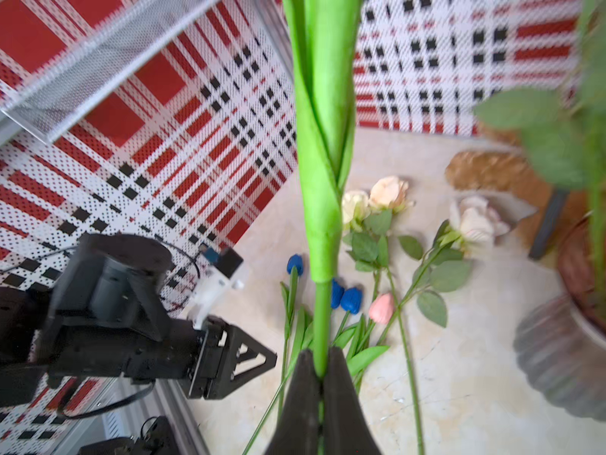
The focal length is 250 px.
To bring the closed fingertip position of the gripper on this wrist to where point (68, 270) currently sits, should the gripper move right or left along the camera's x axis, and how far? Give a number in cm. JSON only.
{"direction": "left", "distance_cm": 19.3}

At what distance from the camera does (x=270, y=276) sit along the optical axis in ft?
1.859

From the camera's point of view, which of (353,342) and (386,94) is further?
(386,94)

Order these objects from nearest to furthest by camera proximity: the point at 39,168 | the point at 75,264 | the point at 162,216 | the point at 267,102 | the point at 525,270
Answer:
the point at 75,264, the point at 525,270, the point at 39,168, the point at 162,216, the point at 267,102

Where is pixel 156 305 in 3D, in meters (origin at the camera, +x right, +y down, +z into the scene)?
(-0.135, 0.067, 0.247)

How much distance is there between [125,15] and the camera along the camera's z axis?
44.9 centimetres

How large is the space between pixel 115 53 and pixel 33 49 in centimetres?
10.2

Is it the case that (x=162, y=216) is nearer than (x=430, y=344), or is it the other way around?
(x=430, y=344)

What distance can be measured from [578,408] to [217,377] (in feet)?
1.164

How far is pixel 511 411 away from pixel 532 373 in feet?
0.178

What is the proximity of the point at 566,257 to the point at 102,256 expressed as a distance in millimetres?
343

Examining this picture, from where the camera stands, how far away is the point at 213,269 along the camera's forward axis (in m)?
0.315

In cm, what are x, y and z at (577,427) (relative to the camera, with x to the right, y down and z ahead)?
(28.6, 19.5, 25.0)

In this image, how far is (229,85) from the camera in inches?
24.12

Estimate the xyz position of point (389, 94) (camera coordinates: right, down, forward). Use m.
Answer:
(0.211, -0.300, 0.602)

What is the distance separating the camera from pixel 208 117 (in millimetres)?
603

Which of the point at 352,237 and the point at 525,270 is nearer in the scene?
the point at 525,270

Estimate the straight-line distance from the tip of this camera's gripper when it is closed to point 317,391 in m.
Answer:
0.024

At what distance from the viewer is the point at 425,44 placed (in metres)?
0.462

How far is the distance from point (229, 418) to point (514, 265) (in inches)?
19.76

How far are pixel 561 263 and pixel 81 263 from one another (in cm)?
34.8

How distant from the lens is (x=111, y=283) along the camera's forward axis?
22.4cm

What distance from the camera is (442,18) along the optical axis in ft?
1.357

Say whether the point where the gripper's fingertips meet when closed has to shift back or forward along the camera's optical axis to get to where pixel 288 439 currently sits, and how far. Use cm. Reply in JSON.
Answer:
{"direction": "back", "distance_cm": 3.8}

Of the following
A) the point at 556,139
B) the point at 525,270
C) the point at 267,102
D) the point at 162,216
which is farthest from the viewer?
the point at 267,102

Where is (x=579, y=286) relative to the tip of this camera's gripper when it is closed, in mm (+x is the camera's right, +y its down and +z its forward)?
(172, -14, 57)

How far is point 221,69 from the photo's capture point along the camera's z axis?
23.20 inches
